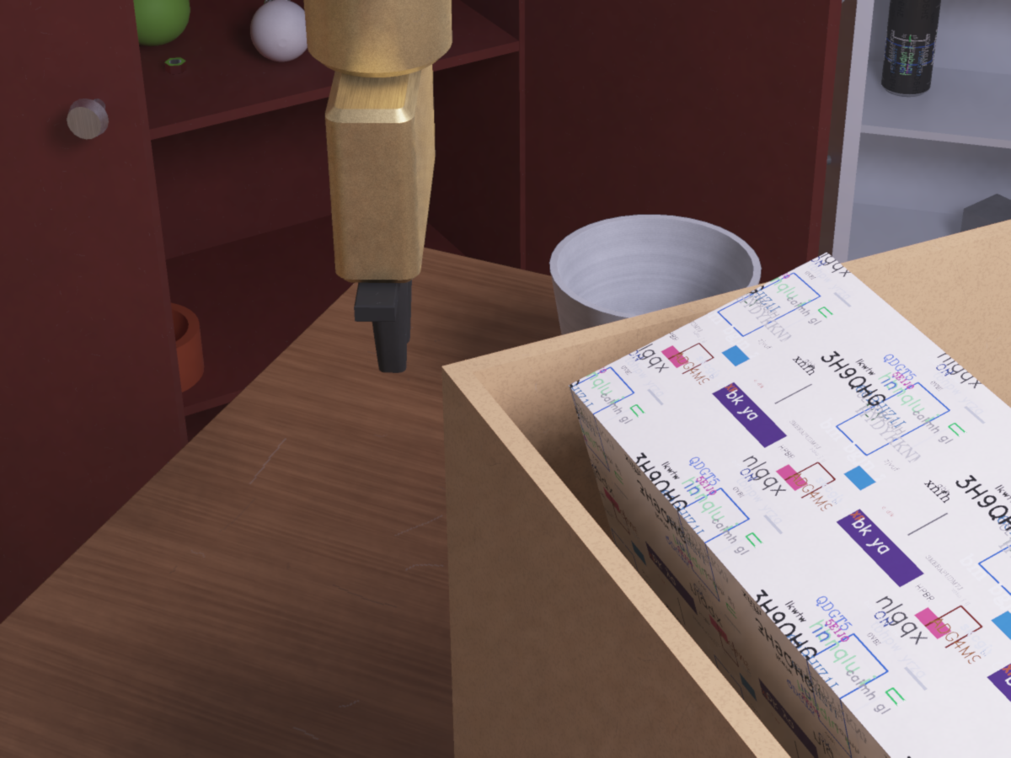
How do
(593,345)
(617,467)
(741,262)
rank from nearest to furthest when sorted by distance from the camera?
(617,467) → (593,345) → (741,262)

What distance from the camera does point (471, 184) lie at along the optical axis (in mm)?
1898

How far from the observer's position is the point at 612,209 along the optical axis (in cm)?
171.7

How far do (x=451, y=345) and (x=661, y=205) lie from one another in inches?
31.65

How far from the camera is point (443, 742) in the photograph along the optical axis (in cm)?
66.9

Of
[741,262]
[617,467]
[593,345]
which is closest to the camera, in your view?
[617,467]

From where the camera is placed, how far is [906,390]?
1.354ft

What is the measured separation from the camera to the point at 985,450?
394 mm

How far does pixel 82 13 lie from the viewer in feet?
4.162

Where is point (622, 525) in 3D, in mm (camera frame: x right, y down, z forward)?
(28, 35, 458)

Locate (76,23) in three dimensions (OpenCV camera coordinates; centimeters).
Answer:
(-28.7, -23.8, 127.3)

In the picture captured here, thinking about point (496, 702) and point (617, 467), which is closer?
point (617, 467)

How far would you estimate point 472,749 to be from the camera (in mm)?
523

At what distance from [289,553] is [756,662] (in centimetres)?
38.4

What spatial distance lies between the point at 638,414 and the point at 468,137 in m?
1.469

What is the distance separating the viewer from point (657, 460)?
41.5 cm

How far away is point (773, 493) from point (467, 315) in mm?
517

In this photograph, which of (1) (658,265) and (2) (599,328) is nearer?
(2) (599,328)

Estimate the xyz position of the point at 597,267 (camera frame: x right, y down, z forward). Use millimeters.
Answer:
(39, -48, 815)

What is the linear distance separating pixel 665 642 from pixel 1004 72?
6.088ft

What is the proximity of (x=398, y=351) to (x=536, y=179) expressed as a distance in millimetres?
1159

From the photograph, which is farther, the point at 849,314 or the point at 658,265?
the point at 658,265

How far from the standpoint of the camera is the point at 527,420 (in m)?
0.481
